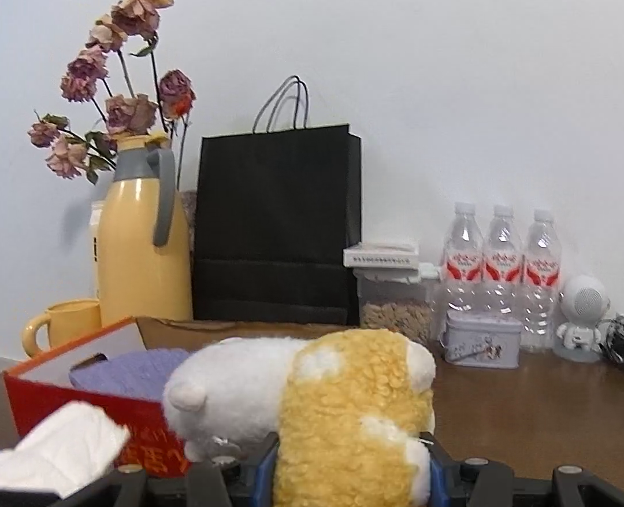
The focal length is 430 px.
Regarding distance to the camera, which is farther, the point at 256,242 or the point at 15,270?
the point at 15,270

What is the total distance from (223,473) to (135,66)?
3.131 feet

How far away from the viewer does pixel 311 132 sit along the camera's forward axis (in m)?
0.62

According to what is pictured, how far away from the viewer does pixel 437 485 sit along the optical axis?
0.09 metres

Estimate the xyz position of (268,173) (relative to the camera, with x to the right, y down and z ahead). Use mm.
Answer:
(-67, -124, 648)

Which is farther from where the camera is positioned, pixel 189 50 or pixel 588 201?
pixel 189 50

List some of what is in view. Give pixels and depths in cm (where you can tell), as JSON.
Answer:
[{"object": "tin", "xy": [483, 345], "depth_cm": 54.0}, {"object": "box", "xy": [61, 386]}]

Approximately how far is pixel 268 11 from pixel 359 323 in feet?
2.02

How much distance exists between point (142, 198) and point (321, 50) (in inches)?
16.19

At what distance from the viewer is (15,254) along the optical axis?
0.97 m

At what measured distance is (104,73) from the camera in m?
0.59

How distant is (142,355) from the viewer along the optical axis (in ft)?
1.37

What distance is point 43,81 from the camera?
92.0 cm

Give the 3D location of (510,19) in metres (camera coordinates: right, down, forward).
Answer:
(0.331, -0.438, 0.626)

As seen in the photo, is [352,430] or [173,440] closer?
[352,430]

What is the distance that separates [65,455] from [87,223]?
86.4cm

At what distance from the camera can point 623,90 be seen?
0.57 meters

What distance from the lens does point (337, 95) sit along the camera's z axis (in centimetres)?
71.7
